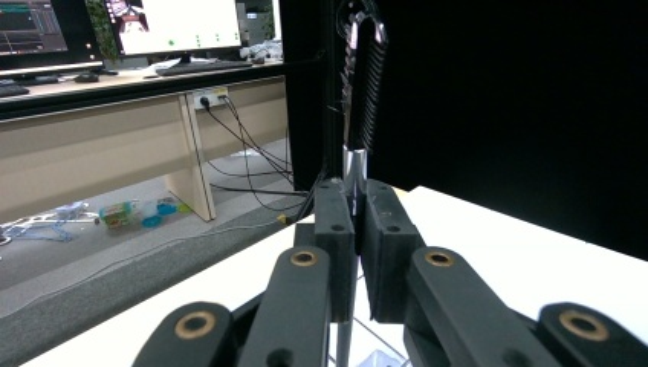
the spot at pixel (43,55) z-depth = 1.40 meters
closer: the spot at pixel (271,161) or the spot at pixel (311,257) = The spot at pixel (311,257)
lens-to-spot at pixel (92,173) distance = 1.33 meters
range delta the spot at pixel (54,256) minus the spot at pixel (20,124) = 0.40 meters
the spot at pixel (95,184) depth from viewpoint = 1.35 meters
